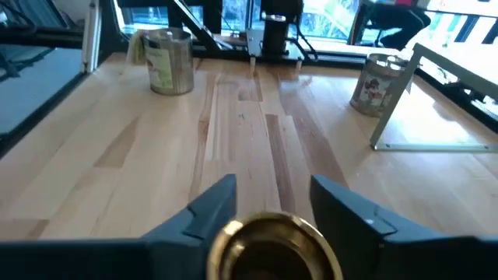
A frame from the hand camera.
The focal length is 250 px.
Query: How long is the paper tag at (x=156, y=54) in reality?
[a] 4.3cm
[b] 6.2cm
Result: b
